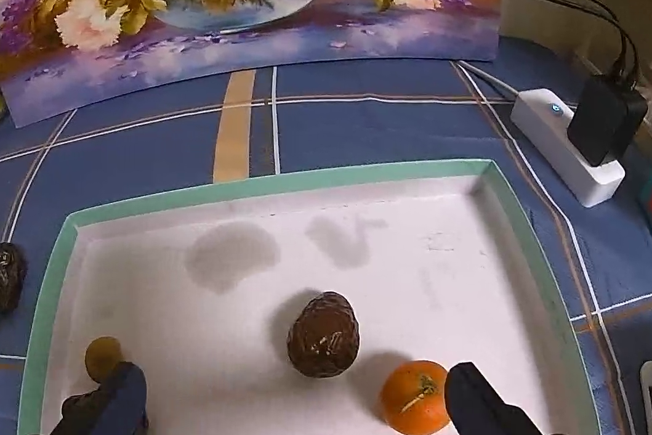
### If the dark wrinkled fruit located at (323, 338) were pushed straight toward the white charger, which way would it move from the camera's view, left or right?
right

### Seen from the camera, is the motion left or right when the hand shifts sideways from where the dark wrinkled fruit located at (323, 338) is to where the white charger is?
right

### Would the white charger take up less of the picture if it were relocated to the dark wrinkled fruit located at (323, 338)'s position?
no

